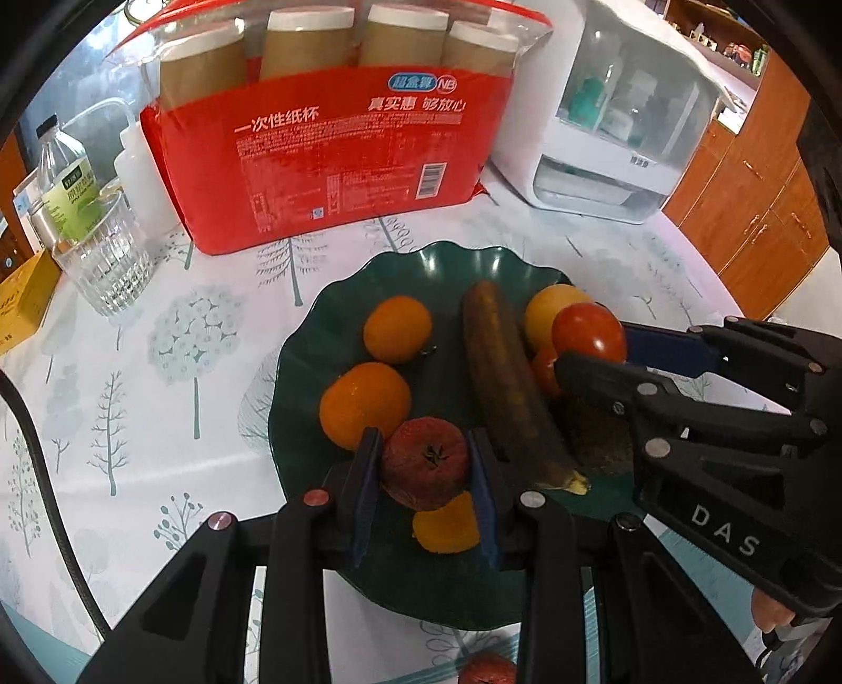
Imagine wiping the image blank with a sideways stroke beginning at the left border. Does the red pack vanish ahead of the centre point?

Yes.

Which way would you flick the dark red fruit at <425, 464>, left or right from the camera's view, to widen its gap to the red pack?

Right.

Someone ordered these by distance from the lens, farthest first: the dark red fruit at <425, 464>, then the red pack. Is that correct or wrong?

Wrong.

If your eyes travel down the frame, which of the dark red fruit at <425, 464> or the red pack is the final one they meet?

The dark red fruit.

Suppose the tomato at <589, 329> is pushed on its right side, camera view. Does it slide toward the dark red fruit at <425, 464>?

Yes.

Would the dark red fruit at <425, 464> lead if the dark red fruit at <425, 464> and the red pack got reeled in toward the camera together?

Yes.

